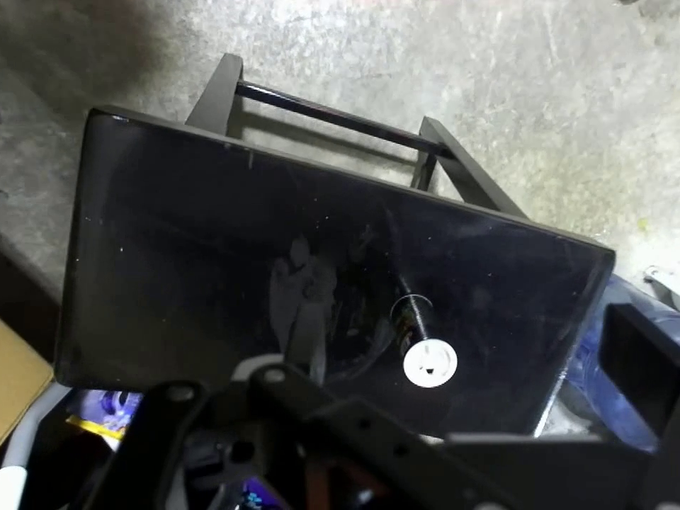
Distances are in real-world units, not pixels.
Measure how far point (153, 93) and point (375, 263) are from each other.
0.758 m
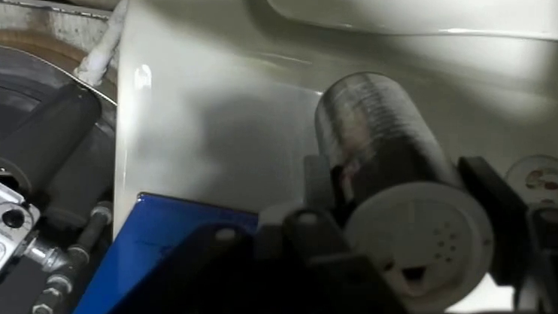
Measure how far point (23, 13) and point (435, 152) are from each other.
0.902 m
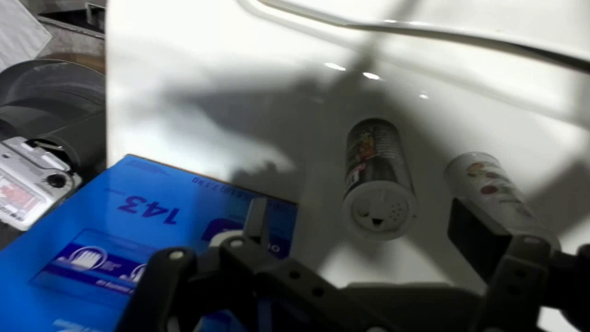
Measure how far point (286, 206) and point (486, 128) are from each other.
0.174 m
